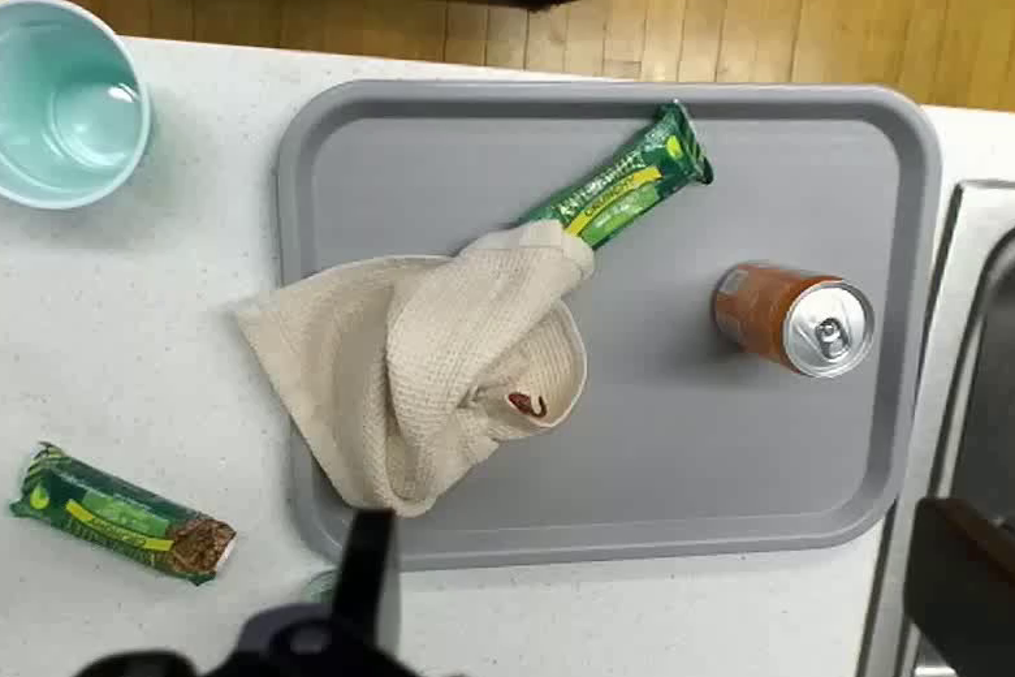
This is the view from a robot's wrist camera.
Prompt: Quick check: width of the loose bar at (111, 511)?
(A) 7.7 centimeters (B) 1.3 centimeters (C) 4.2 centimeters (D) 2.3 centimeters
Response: C

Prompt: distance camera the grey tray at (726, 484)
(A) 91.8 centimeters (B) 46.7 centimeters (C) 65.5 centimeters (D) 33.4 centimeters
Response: C

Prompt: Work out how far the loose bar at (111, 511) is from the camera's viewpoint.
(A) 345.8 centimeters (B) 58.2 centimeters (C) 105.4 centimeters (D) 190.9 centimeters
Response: B

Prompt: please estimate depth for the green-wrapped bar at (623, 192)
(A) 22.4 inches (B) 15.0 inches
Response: A

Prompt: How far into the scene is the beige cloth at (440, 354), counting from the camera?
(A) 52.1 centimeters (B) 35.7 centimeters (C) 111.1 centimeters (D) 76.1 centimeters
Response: A

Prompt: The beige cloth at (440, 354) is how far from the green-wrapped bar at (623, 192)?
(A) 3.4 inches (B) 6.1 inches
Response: B

